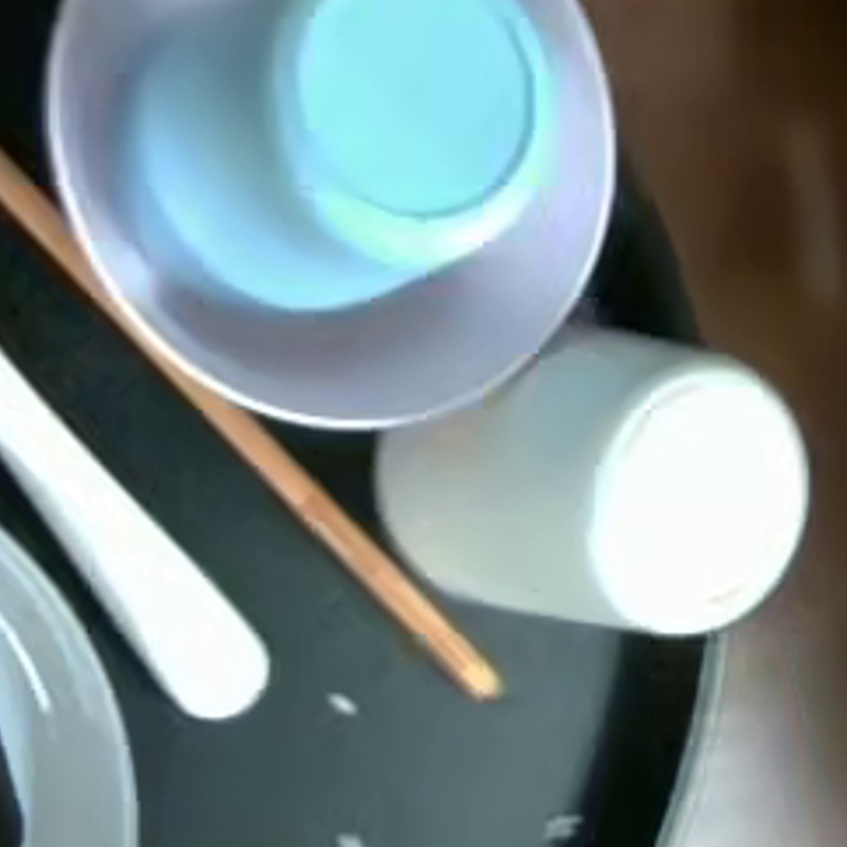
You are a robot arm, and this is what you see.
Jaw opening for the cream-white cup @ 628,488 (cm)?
6.3 cm
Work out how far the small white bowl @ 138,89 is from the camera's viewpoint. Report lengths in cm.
21.6 cm
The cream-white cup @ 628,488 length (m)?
0.103 m
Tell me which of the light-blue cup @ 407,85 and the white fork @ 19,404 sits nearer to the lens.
the light-blue cup
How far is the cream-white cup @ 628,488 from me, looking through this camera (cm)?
22.3 cm
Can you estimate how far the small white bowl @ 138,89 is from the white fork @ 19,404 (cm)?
7.3 cm
